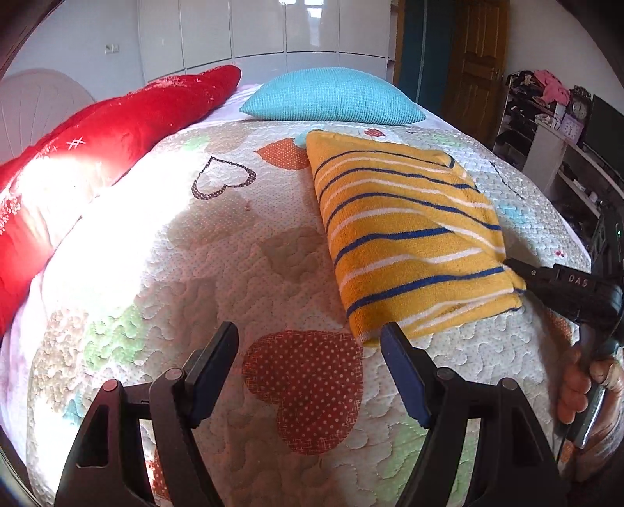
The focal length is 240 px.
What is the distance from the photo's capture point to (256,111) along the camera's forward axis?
1.466ft

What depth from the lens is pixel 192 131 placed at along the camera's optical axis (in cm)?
49.5

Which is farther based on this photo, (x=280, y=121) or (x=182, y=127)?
(x=182, y=127)

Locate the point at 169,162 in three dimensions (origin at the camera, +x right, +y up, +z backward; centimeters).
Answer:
(-27.4, 19.4, -38.4)

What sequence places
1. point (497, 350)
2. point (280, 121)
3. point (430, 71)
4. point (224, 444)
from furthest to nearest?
point (430, 71) → point (280, 121) → point (497, 350) → point (224, 444)

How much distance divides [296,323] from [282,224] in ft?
0.40

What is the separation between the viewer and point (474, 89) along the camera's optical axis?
164.5 cm

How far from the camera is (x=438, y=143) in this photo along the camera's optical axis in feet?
1.39

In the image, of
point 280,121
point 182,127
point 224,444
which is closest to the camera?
point 224,444

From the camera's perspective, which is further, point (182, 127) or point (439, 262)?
point (182, 127)

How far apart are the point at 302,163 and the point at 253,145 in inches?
4.70

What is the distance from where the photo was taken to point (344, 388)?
0.15m

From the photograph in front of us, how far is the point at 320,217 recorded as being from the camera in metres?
0.27

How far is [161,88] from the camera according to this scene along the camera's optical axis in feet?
1.47

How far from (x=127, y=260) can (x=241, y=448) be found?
23.9cm

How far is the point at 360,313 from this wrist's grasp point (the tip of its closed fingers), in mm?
34

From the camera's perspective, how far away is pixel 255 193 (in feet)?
1.01

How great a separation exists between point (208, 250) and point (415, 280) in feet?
0.66

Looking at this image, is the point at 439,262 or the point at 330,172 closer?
the point at 439,262

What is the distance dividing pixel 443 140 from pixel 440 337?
479 millimetres

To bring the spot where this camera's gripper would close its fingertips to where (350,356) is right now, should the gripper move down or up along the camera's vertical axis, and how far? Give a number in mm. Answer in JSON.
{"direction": "down", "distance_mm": 35}

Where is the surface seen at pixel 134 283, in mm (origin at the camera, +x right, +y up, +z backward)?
(-187, -24, -206)

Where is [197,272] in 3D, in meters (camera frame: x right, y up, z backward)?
(-0.111, -0.011, -0.218)

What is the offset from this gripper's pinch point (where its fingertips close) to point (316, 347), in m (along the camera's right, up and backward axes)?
(0.005, -0.029, -0.038)

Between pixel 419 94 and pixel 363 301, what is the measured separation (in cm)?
337.7

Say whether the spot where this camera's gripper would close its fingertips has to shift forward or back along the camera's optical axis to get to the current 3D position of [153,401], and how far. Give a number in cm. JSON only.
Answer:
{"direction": "back", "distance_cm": 7.6}

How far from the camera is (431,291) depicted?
13.9 centimetres
